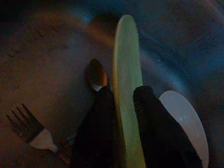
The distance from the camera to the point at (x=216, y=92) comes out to 12.0 inches.
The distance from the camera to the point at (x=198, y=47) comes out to 10.8 inches.
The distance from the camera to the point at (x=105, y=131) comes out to 2.5 inches.
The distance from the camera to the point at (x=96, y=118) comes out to 2.7 inches.
